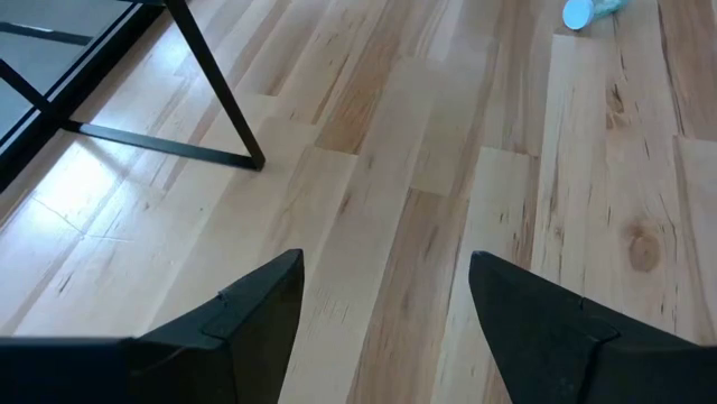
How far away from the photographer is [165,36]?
373mm

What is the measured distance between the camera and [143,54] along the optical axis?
0.361m

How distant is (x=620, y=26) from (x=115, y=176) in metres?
0.450

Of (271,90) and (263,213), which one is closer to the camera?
(263,213)

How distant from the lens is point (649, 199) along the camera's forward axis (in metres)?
0.238

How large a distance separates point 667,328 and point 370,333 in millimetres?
165

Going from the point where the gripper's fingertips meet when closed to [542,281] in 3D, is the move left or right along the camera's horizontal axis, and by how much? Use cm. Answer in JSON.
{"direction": "right", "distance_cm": 3.3}

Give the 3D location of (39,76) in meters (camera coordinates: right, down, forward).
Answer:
(-0.288, -0.115, 0.322)

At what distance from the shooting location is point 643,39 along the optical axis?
311 millimetres

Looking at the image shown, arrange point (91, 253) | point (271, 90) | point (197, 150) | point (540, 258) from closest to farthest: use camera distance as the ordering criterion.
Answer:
point (540, 258), point (91, 253), point (197, 150), point (271, 90)

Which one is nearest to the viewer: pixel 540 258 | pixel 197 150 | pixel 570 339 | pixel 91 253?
pixel 570 339

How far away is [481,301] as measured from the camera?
0.323 ft

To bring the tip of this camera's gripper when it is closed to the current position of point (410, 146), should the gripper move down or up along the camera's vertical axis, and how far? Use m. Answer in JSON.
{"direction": "up", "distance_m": 0.063}

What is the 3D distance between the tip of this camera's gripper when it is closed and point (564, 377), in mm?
52

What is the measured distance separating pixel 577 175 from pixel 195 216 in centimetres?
27.2

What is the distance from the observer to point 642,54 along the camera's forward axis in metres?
0.303

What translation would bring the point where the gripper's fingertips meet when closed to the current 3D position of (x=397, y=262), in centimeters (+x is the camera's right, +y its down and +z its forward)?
(1.3, 1.7, 12.2)

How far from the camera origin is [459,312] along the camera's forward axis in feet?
0.700

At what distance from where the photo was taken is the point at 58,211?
10.76 inches

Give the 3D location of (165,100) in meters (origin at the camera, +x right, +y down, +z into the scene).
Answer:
(-0.176, -0.094, 0.325)

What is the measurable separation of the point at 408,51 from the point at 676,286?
10.38 inches

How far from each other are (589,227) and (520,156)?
67 millimetres

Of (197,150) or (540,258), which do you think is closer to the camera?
(540,258)

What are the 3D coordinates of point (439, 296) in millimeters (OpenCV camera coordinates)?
(47, 55, 219)

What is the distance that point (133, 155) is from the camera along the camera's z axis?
0.970 ft

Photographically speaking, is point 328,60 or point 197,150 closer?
point 197,150

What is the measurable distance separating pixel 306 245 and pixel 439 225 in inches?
3.54
